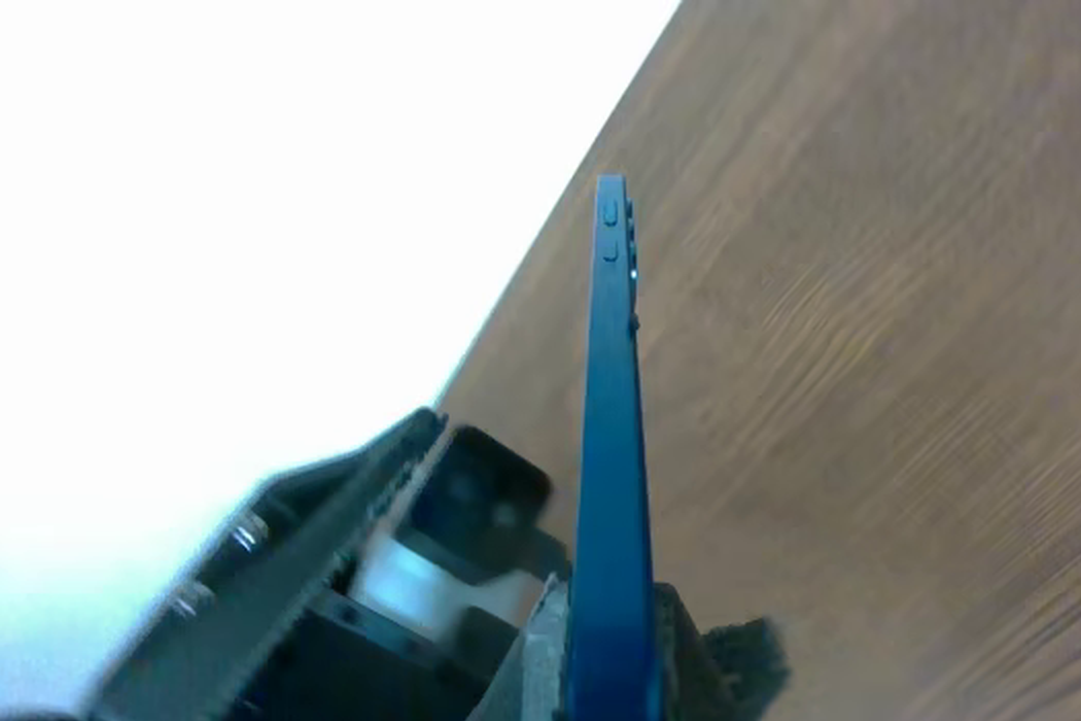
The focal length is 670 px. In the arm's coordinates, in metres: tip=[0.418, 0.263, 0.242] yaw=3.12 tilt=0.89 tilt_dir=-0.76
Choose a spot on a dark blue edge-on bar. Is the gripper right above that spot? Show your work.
Dark blue edge-on bar: pixel (614, 666)
Spot straight below the gripper: (1025, 509)
Offset right in the image ≈ 0.017 m (measured in the arm's xy plane; from this camera angle, the point appears left of the landing spot)
Offset up in the image ≈ 0.000 m
Image right, in the arm's axes = (cos(yaw), sin(yaw)) = (cos(3.12), sin(3.12)) = (-1.000, 0.022)
Image up, in the arm's axes = (-sin(yaw), cos(yaw)) = (-0.022, -1.000)
Move = offset right × image right + offset up × image up = 0.017 × (-1.000, 0.022) + 0.000 × (-0.022, -1.000) = (-0.017, 0.000) m
Goal = tip + move = (0.418, 0.263) + (-0.017, 0.000) = (0.401, 0.263) m
Length of the move = √((-0.017)² + 0.000²) = 0.017 m
Lined up (within 0.02 m)? 0.017 < 0.02, so yes
